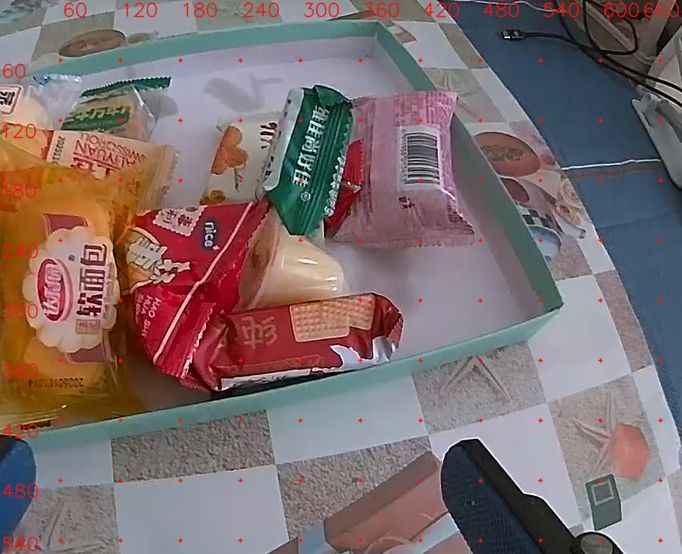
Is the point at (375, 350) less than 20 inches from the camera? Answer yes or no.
Yes.
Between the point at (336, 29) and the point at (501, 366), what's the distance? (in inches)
Roughly 9.4 inches.
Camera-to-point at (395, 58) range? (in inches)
Roughly 12.1 inches.
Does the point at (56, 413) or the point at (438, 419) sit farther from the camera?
The point at (438, 419).
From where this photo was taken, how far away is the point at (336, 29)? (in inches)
Roughly 12.1 inches.
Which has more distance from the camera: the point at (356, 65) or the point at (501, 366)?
The point at (356, 65).
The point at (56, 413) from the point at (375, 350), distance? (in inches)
Roughly 4.7 inches.
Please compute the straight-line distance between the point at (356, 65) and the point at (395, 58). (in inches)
Roughly 1.2 inches.
